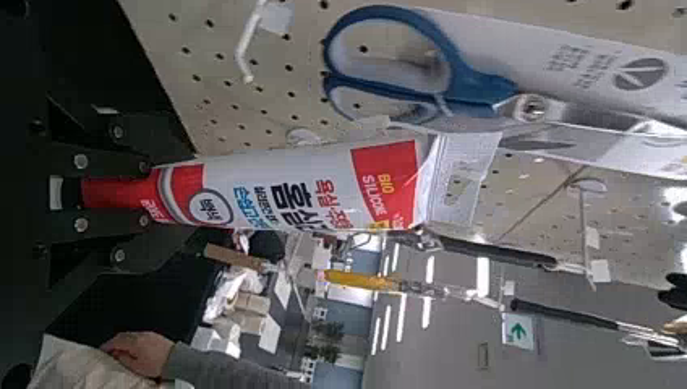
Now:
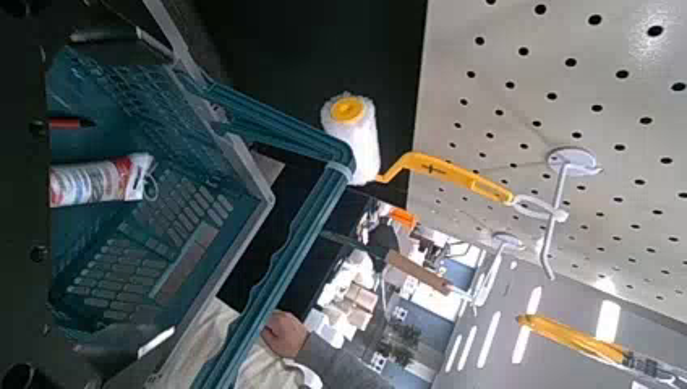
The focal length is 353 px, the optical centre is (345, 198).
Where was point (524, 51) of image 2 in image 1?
[222, 57]
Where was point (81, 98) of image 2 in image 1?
out of view
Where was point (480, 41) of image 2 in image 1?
[189, 52]
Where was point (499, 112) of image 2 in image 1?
[239, 108]
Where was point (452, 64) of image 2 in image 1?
[181, 72]
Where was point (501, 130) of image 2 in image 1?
[248, 122]
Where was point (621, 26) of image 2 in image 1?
[266, 34]
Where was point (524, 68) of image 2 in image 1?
[231, 71]
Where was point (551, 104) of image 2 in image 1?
[266, 96]
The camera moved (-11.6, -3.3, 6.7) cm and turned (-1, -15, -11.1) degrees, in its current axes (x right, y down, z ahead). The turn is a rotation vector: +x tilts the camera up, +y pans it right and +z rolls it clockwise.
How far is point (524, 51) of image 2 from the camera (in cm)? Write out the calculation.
Match in image 1: (222, 57)
Lens distortion: small
Corrected for the turn = (222, 57) rotated by (1, 15, 11.1) degrees = (346, 45)
Shift in x = 346 - 524 = -178 px
Pixels from centre = 346 - 345 = 1 px
Depth = (focal length * move right - pixels from centre * move ahead) / shift = (353 * (-11.6) - 1 * 6.7) / (-178) = (-4094.8 - 6.7) / (-178) = -4101.5 / (-178) = 23.0 cm
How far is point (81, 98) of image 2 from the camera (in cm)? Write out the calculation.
Match in image 1: out of view, so can't triangulate
Estimated depth ≈ 30.8 cm
